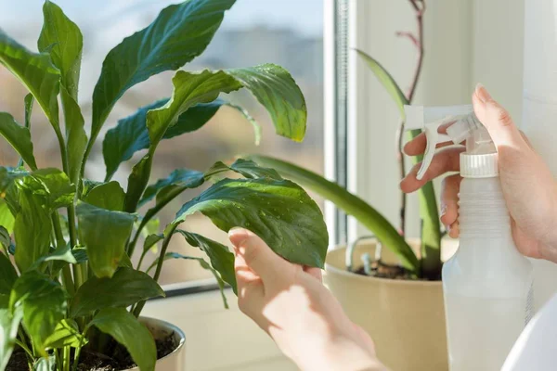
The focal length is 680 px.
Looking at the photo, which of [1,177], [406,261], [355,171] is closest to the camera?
[1,177]

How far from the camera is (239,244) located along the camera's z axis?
486mm

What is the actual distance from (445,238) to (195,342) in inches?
14.8

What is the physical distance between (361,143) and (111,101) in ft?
1.73

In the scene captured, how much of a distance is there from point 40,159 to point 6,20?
17 cm

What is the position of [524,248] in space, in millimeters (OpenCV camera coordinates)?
(233, 59, 645)

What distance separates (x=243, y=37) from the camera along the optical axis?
36.9 inches

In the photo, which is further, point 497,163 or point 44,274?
point 497,163

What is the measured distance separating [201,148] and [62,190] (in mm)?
438

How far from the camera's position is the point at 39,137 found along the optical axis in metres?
0.83

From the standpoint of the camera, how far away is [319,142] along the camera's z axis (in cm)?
105

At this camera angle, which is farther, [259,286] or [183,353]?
[183,353]

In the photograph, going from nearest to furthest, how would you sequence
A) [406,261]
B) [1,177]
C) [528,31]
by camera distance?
[1,177], [528,31], [406,261]

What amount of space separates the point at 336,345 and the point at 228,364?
489 millimetres

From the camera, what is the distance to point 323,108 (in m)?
1.05

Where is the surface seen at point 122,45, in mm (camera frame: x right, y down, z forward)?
(-142, -126, 617)

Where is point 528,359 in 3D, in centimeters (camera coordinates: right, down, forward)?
(17, 12, 47)

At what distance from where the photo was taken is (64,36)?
1.88ft

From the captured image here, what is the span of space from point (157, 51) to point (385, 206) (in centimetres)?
59

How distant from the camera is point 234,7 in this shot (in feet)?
3.04

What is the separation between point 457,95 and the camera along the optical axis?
1.09m

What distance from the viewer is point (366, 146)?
3.47 feet

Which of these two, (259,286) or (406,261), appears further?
(406,261)
